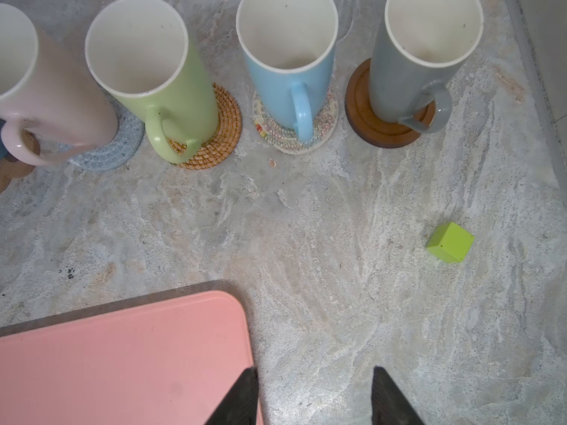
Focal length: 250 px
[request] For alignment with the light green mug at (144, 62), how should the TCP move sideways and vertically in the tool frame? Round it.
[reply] Left 6 inches; up 5 inches
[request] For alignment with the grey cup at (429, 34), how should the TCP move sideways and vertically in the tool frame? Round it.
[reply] Right 4 inches; up 6 inches
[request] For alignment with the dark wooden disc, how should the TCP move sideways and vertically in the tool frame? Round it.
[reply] Right 3 inches; up 2 inches
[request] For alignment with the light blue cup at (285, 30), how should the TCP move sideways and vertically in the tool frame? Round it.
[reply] Left 1 inch; up 6 inches
